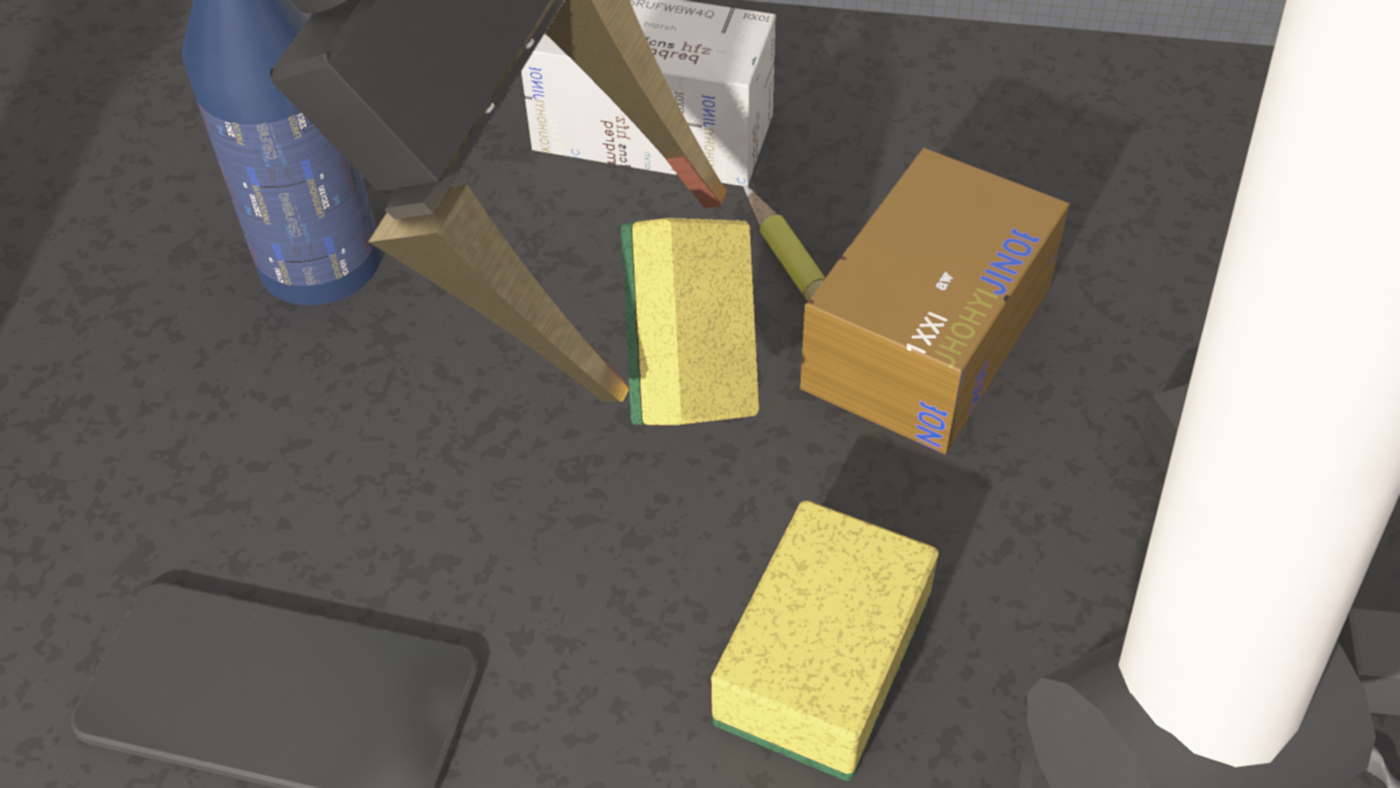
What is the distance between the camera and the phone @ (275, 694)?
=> Approx. 64.3cm
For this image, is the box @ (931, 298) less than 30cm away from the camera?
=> No
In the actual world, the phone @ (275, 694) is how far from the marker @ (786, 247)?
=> Approx. 33.8cm
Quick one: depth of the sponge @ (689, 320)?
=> Approx. 64.1cm
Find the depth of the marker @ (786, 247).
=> Approx. 79.3cm
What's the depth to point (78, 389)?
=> Approx. 75.9cm
